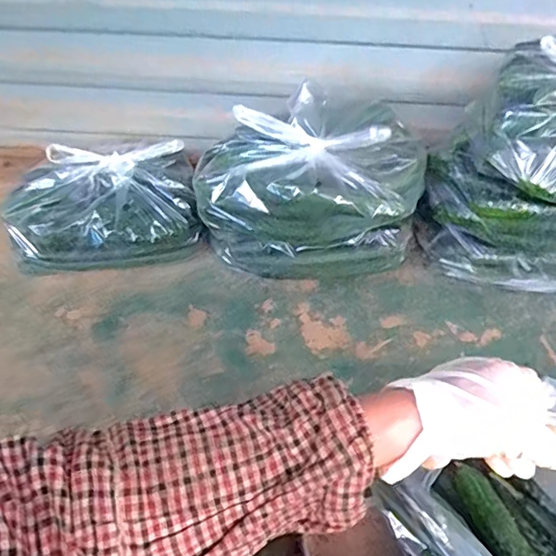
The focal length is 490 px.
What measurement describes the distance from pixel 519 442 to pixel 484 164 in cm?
61.4

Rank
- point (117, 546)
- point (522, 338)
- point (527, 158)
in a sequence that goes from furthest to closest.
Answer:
point (522, 338) > point (527, 158) > point (117, 546)

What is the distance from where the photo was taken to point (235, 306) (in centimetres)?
95.9

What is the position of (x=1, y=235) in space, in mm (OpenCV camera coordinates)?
(-607, -94, 1073)

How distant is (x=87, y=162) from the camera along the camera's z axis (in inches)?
41.70

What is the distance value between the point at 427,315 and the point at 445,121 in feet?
1.289

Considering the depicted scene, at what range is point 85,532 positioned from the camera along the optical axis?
23.6 cm

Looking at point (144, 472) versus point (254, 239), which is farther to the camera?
point (254, 239)

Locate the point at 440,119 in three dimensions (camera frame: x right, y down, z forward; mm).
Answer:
(322, -316, 971)

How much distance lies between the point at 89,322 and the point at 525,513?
780 millimetres

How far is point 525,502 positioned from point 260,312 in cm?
53.9

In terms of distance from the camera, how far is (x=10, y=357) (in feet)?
2.944

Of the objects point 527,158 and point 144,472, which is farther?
point 527,158

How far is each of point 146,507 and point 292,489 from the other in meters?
0.072

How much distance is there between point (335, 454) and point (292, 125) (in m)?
0.691

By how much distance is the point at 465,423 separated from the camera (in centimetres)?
26.5

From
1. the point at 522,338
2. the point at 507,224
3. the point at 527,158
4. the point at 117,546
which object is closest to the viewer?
the point at 117,546

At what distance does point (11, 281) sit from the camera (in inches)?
38.97

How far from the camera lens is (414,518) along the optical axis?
50.3cm

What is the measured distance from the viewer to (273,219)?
31.96 inches

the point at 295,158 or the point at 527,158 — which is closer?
the point at 527,158

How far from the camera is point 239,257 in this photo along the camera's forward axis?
37.78 inches

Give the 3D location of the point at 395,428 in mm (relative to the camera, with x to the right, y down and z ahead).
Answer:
(63, 80, 260)
